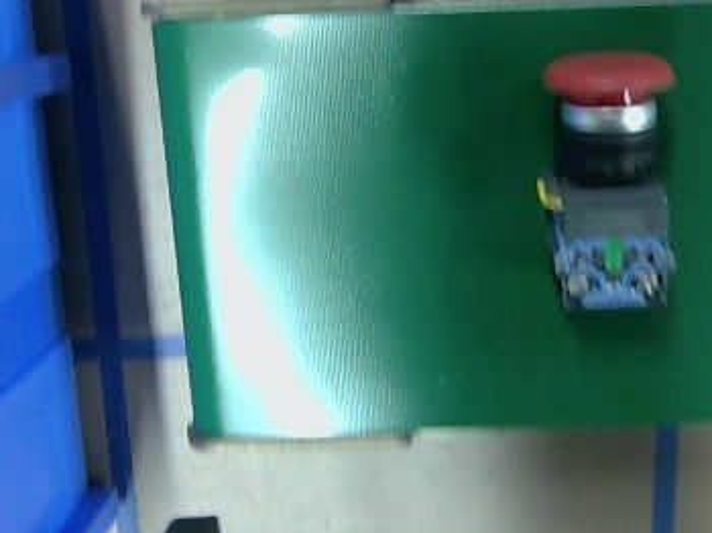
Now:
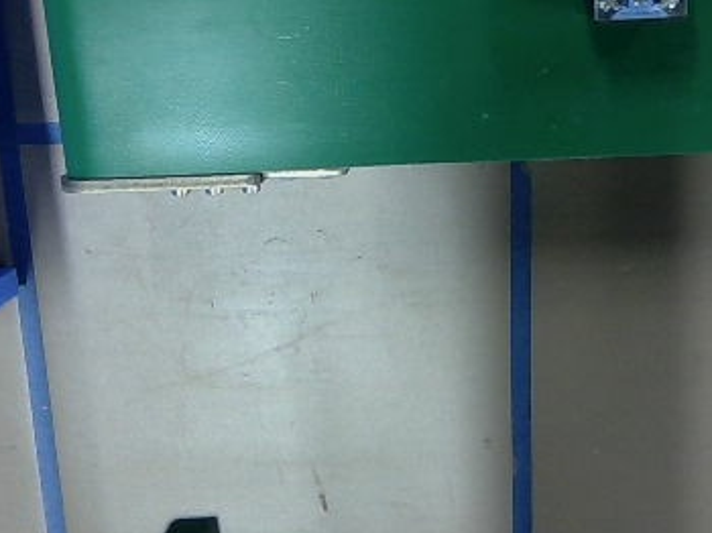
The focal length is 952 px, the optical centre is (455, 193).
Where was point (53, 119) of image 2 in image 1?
[160, 334]
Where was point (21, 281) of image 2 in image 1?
[121, 499]
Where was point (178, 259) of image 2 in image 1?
[290, 477]
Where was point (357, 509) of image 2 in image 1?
out of view
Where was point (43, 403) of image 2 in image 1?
out of view
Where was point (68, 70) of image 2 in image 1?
[198, 325]
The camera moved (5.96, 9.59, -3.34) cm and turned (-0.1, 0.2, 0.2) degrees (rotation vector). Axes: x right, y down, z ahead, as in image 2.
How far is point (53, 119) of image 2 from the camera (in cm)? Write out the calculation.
Match in image 1: (160, 334)
Lens distortion: small
Without the rotation = (160, 334) rotated by (0.1, -0.2, -0.2) degrees = (157, 333)
Disparity in y = 333 - 119 = 214 px
Pixels from centre = 333 - 193 = 140 px
Depth = (focal length * move down - pixels from centre * move ahead) / disparity = (952 * 9.59 - 140 * (-3.34)) / 214 = (9129.68 - (-467.6)) / 214 = 9597.28 / 214 = 44.8 cm
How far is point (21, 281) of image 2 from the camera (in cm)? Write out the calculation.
Match in image 1: (121, 499)
Lens distortion: small
Without the rotation = (121, 499) rotated by (0.1, -0.2, -0.2) degrees = (119, 499)
Disparity in y = 499 - 281 = 218 px
Pixels from centre = 499 - 193 = 306 px
Depth = (focal length * move down - pixels from centre * move ahead) / disparity = (952 * 9.59 - 306 * (-3.34)) / 218 = (9129.68 - (-1022.04)) / 218 = 10151.72 / 218 = 46.6 cm
